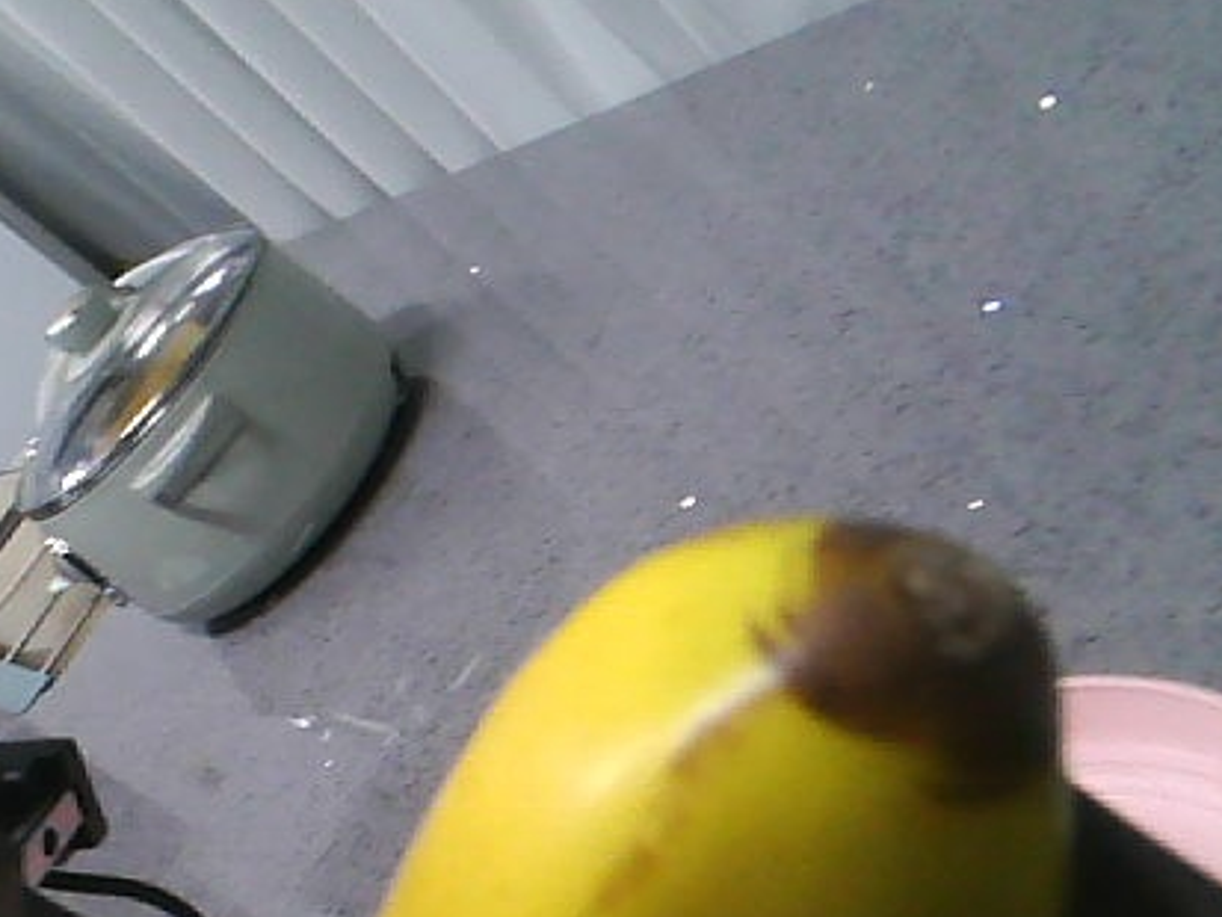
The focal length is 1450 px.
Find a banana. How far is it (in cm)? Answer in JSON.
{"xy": [726, 900], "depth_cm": 7.8}
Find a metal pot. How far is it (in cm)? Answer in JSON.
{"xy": [220, 388], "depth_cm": 84.0}
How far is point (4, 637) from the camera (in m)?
1.348
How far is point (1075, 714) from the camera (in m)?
0.380
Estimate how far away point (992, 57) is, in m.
0.673
